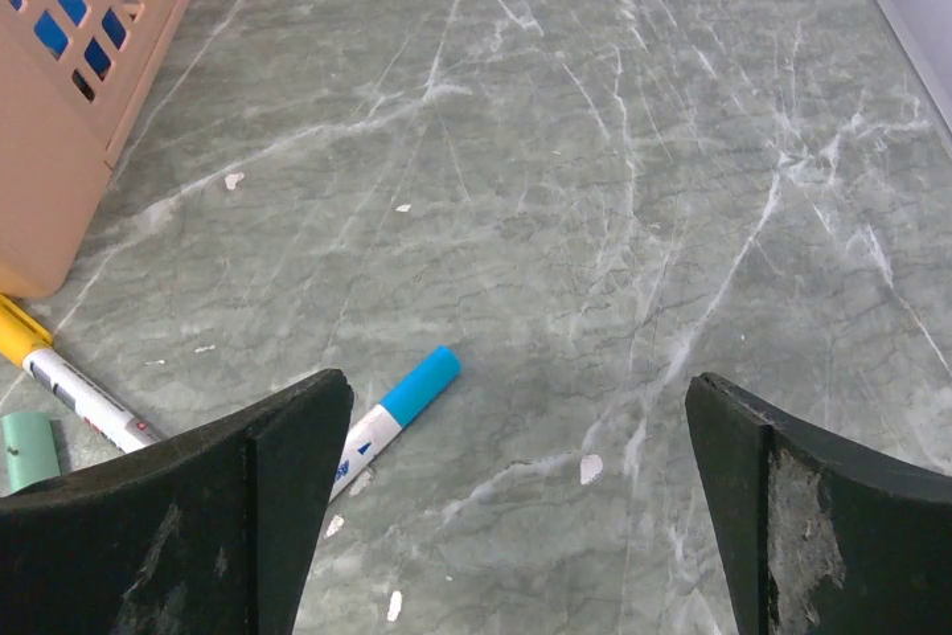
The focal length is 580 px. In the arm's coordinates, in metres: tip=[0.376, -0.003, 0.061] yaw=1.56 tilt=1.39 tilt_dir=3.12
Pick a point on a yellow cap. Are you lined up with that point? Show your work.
Yellow cap: pixel (16, 336)
Going straight down, the gripper lands at: (513, 452)
Gap right in the image ≈ -0.175 m
Gap up in the image ≈ 0.033 m
Image right, in the arm's axes = (cos(yaw), sin(yaw)) = (cos(1.56), sin(1.56)) = (0.011, 1.000)
Image up, in the arm's axes = (-sin(yaw), cos(yaw)) = (-1.000, 0.011)
Move = gap right × image right + gap up × image up = -0.175 × (0.011, 1.000) + 0.033 × (-1.000, 0.011) = (-0.035, -0.175) m
New position = tip + move = (0.376, -0.003) + (-0.035, -0.175) = (0.341, -0.178) m
Distance to move = √((-0.035)² + (-0.175)²) = 0.178 m
Lined up (within 0.02 m)? 0.178 ≥ 0.02, so no
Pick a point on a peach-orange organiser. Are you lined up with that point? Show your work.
Peach-orange organiser: pixel (64, 53)
Going straight down, the gripper lands at: (513, 452)
Gap right in the image ≈ -0.182 m
Gap up in the image ≈ 0.141 m
Image right, in the arm's axes = (cos(yaw), sin(yaw)) = (cos(1.56), sin(1.56)) = (0.011, 1.000)
Image up, in the arm's axes = (-sin(yaw), cos(yaw)) = (-1.000, 0.011)
Move = gap right × image right + gap up × image up = -0.182 × (0.011, 1.000) + 0.141 × (-1.000, 0.011) = (-0.143, -0.180) m
New position = tip + move = (0.376, -0.003) + (-0.143, -0.180) = (0.233, -0.183) m
Distance to move = √((-0.143)² + (-0.180)²) = 0.230 m
Lined up (within 0.02 m)? 0.230 ≥ 0.02, so no
